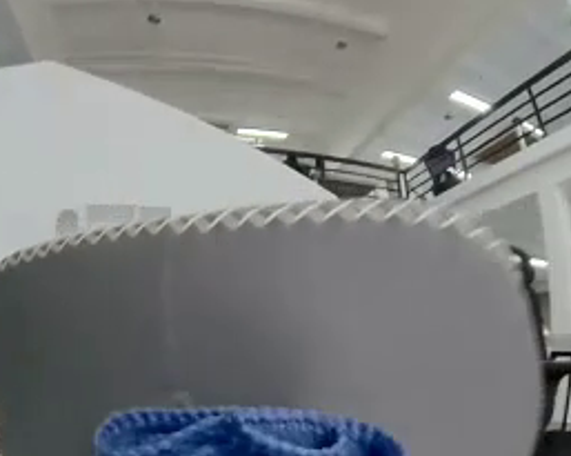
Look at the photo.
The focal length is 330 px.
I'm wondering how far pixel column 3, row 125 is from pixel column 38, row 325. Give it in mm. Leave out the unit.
3592
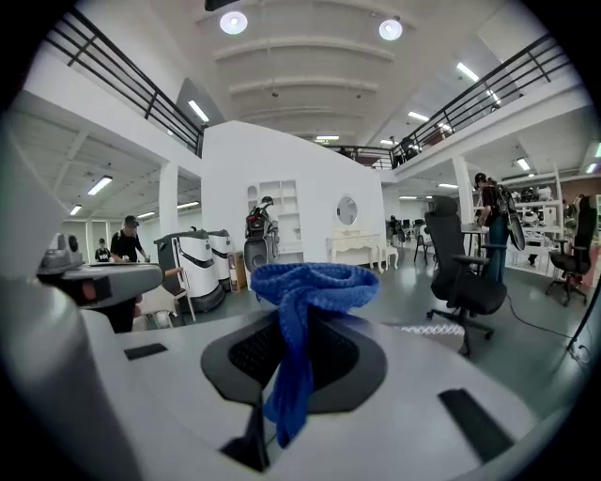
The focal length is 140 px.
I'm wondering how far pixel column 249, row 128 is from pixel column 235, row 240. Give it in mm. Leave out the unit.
2451
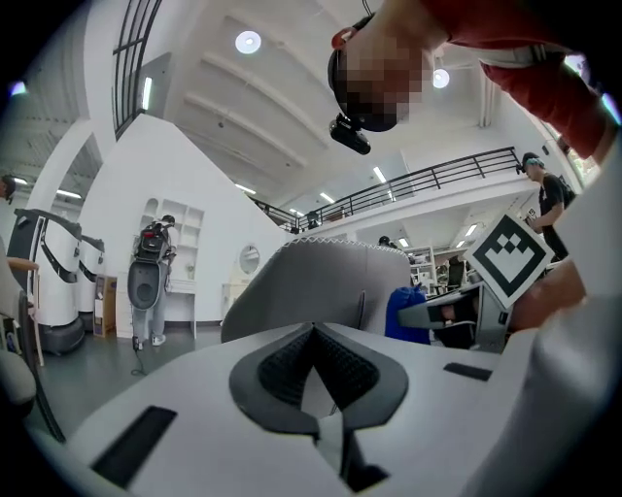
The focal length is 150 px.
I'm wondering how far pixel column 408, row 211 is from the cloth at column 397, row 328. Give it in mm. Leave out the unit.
3816
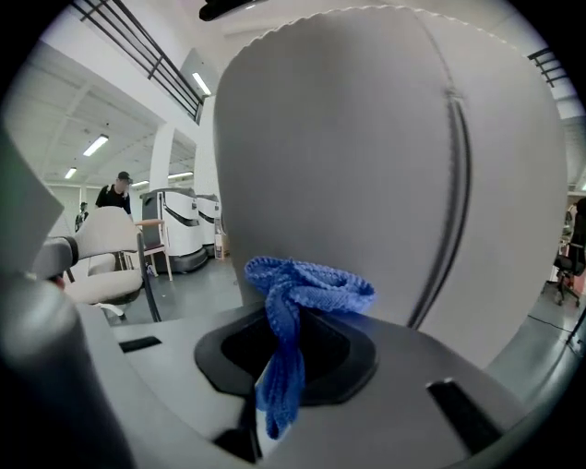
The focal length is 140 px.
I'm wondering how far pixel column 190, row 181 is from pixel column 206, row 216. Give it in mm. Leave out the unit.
4038
